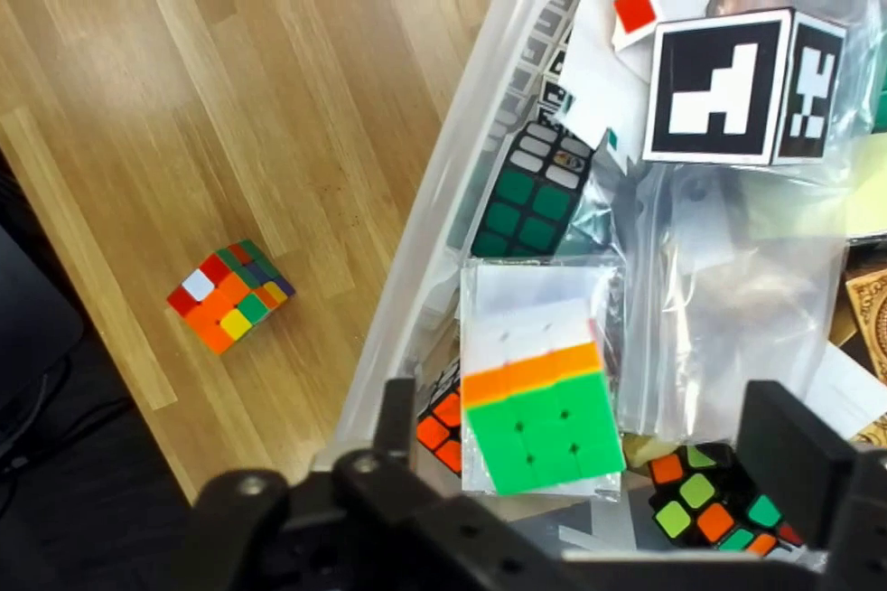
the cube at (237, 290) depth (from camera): 458 millimeters
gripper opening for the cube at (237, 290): 72 millimeters
